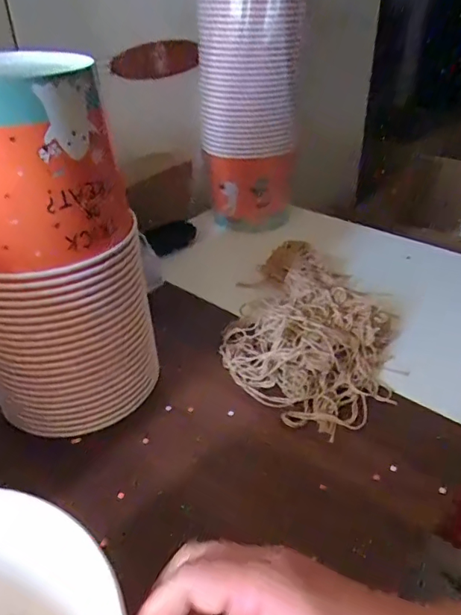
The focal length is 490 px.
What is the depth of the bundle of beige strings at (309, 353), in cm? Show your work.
Opposite edges: (241, 284), (389, 403)
Actual size: about 22.4 cm
Size in the image = sqrt((389 - 241)^2 + (403 - 284)^2) = 190 px
Depth = focal length * actual size / size in the image = 490 * 22.4 / 190 = 57.8 cm
